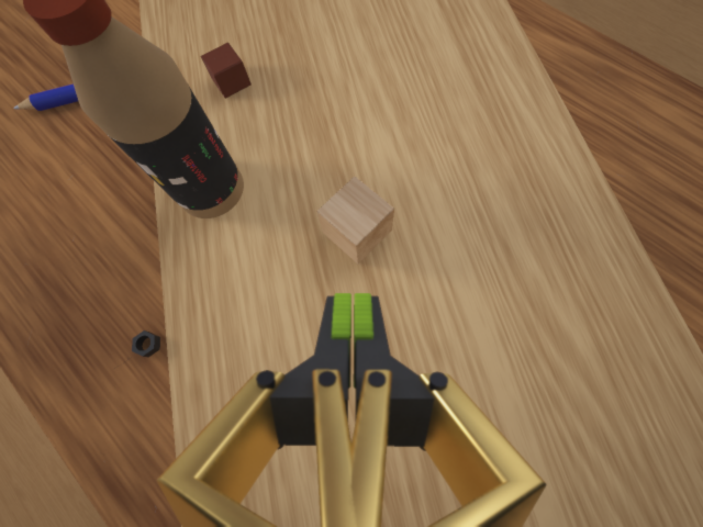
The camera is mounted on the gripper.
The cube at pixel column 226, row 69 and the bottle at pixel column 142, row 104 sit about 152 mm from each other.
Weighing point column 504, row 410 against point column 291, row 120 for camera distance, the nearer is point column 504, row 410.
Relative to the camera, the cube at pixel column 226, row 69 sits at a depth of 323 mm.
In this photo, of the bottle at pixel column 142, row 104 and the nut at pixel column 140, row 342, the more distant one is the nut.
Seen from the camera, the block at pixel column 356, row 219 lies at a depth of 258 mm.
Measured in 3D, the distance from point column 504, row 410 to point column 458, row 21 is 353 mm.
